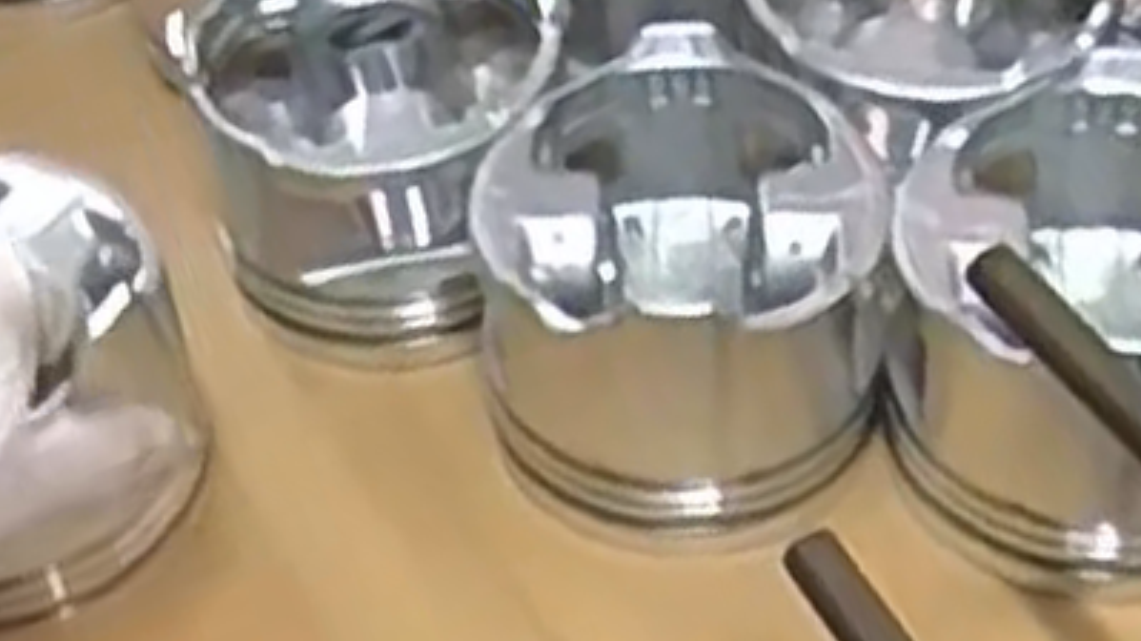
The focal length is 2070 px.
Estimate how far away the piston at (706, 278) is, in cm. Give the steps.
Edges: (679, 24), (679, 532)
Physical span ≈ 12.6 cm
Span in the image = 532 − 24 = 508 px
Depth = focal length × physical span / span in the image = 2070 × 12.6 / 508 = 51.3 cm
